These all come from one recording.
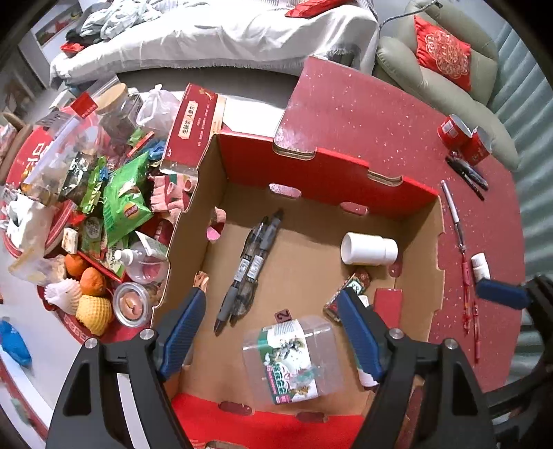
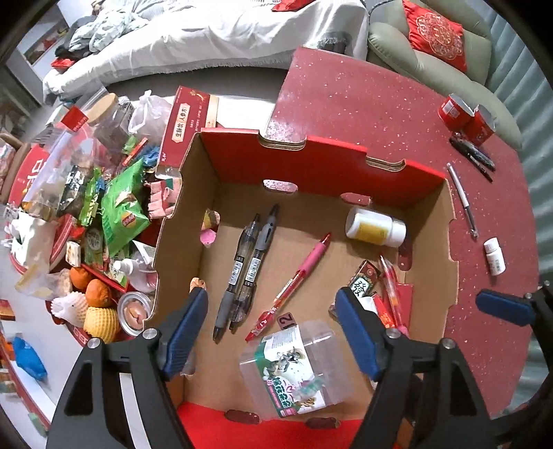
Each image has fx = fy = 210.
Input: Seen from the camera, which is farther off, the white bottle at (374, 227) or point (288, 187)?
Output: point (288, 187)
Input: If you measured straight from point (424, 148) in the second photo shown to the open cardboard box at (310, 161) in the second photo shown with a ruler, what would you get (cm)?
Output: approx. 24.6 cm
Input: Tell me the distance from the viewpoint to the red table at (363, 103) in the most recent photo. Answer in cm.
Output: approx. 28.5 cm
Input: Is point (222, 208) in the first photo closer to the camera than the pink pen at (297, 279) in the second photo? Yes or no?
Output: no
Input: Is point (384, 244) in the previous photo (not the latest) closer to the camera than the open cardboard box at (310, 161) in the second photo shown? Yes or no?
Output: no
